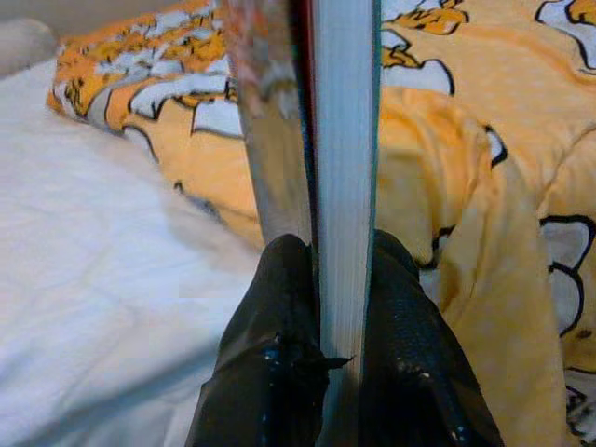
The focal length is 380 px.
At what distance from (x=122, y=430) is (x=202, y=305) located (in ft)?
0.322

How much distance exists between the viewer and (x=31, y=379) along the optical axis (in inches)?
11.18

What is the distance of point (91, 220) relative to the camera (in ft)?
1.369

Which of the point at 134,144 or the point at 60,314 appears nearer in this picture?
the point at 60,314

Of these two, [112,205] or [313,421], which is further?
[112,205]

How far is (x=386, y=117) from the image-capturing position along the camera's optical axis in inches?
13.85

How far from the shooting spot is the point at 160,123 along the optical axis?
1.416 ft

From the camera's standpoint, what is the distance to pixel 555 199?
31.4cm

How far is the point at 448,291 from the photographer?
0.264 meters

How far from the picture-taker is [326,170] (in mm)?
62

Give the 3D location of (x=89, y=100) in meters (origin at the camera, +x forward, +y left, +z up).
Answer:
(0.558, 0.309, 0.181)

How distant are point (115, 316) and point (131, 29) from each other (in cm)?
104.1

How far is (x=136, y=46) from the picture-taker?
92.1cm

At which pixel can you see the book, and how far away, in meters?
[345, 159], 0.061 meters

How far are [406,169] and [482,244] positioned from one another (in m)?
0.078

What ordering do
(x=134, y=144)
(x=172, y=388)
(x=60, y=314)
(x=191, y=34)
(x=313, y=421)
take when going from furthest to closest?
(x=191, y=34)
(x=134, y=144)
(x=60, y=314)
(x=172, y=388)
(x=313, y=421)

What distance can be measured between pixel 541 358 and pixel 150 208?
37.8cm

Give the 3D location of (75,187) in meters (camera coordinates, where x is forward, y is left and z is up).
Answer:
(0.479, 0.283, 0.044)
